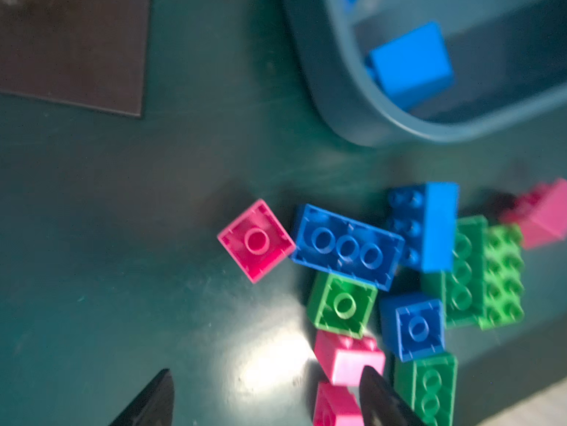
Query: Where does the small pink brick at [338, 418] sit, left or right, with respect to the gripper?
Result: Right
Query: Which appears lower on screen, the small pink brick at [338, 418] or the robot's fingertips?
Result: The small pink brick at [338, 418]
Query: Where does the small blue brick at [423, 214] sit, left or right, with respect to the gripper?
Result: Right
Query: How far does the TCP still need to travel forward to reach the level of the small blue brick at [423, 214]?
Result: 6.8 cm
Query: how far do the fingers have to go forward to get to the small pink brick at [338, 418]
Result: 2.3 cm
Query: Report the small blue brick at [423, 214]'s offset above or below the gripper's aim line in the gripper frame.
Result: Up by 2.9 cm
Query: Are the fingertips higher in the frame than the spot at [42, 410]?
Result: Yes
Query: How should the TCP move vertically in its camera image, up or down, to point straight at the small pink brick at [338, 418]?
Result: Down
